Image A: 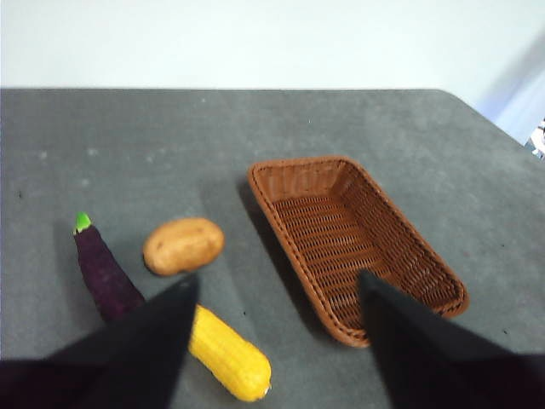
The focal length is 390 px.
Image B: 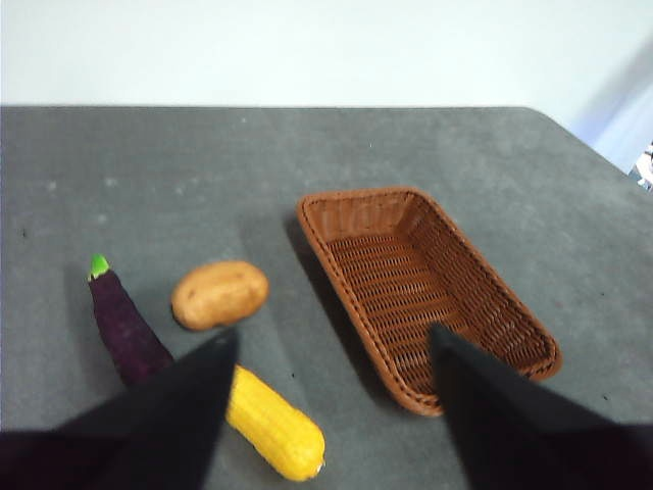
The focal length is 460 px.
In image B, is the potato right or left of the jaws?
left
